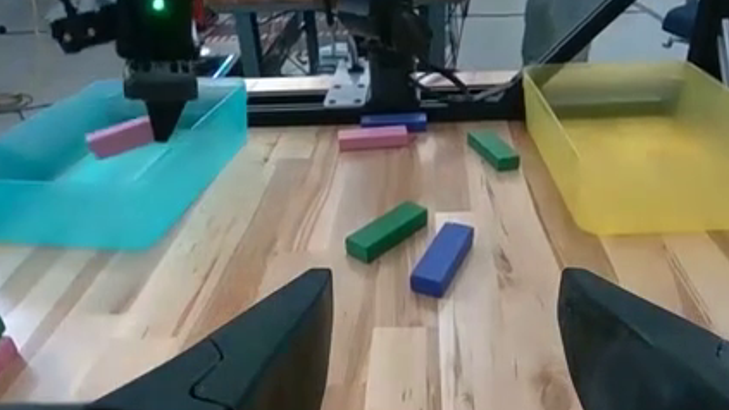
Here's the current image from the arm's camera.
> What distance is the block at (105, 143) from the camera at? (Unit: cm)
Somewhere near 53.6 cm.
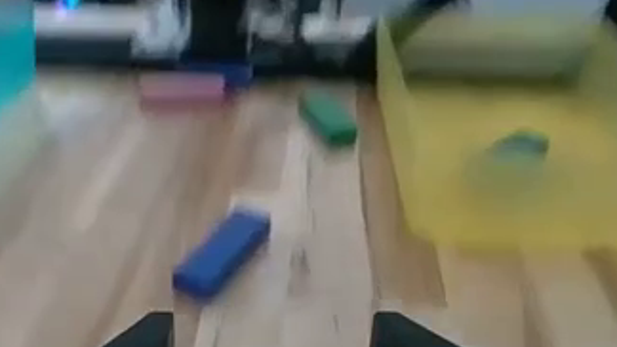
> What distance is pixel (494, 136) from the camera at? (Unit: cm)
Somewhere near 51.8 cm.
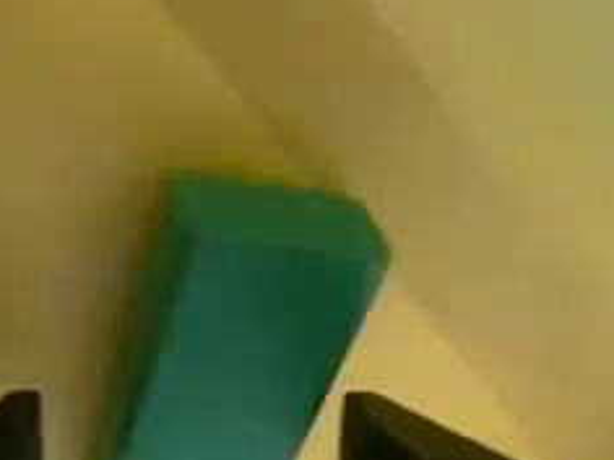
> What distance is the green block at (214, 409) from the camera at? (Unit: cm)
Somewhere near 10.7 cm.
